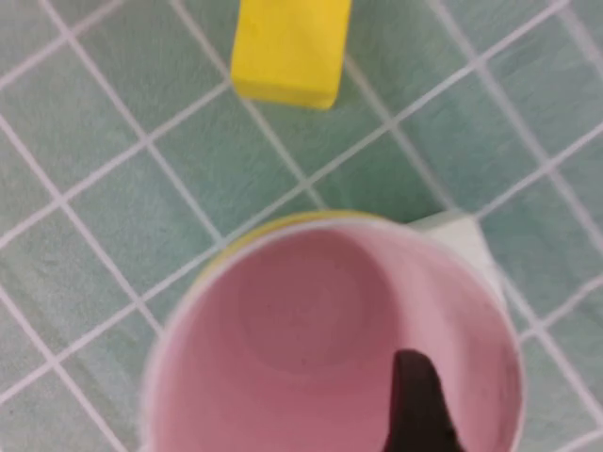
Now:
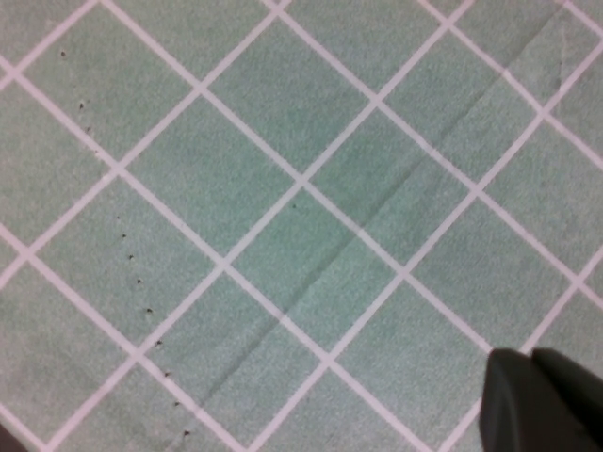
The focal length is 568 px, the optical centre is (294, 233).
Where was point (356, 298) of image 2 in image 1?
out of view
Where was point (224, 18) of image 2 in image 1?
out of view
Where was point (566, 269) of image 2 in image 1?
out of view
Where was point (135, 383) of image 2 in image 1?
out of view
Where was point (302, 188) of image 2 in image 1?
out of view
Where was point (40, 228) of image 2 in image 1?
out of view
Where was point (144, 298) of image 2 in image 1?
out of view
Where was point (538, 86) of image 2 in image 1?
out of view
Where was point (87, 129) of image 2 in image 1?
out of view
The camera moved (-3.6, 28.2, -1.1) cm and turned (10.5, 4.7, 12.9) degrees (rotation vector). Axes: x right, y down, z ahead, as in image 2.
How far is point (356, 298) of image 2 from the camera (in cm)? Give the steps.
Match in image 1: out of view, so can't triangulate
Depth ≈ 19.7 cm
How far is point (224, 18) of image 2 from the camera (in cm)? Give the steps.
Match in image 1: out of view, so can't triangulate
Depth ≈ 20.6 cm
